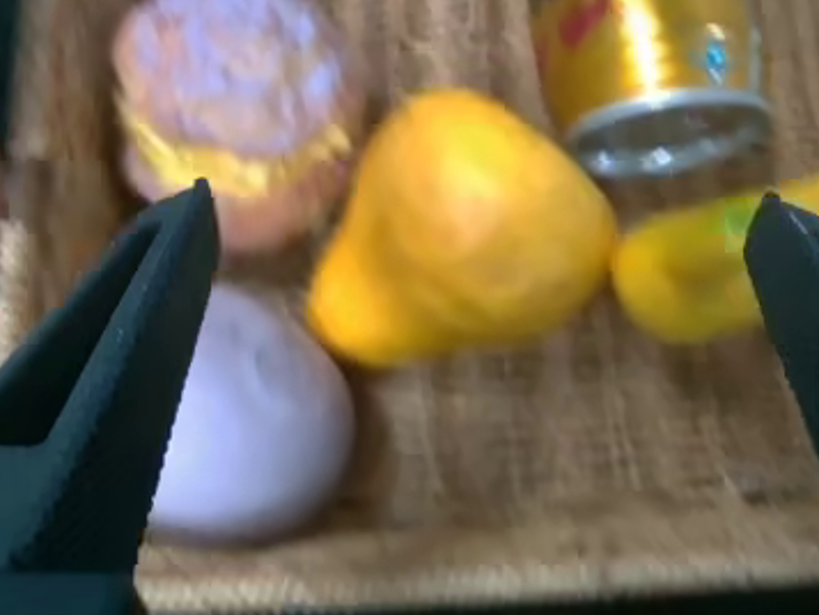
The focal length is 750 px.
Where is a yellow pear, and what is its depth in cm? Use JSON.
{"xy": [464, 262], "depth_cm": 17.8}
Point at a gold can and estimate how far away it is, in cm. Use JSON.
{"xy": [648, 51], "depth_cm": 19.5}
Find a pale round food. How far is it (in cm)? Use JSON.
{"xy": [260, 446], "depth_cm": 18.1}
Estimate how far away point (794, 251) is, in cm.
11.0
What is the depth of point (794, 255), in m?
0.110
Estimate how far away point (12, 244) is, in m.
0.172
